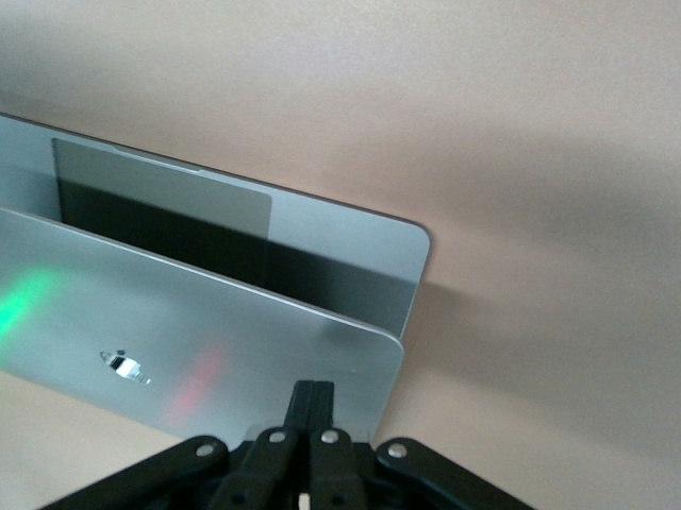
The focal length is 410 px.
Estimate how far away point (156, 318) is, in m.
0.177
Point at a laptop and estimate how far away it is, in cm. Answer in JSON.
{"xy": [173, 291], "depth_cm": 16.8}
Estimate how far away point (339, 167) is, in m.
0.206
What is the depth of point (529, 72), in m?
0.171
